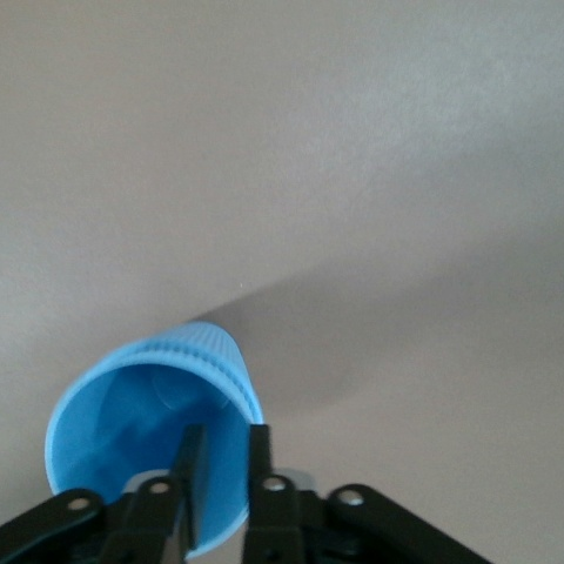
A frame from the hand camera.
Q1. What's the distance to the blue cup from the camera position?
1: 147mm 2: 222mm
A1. 2

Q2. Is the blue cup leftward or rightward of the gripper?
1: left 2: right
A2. 1

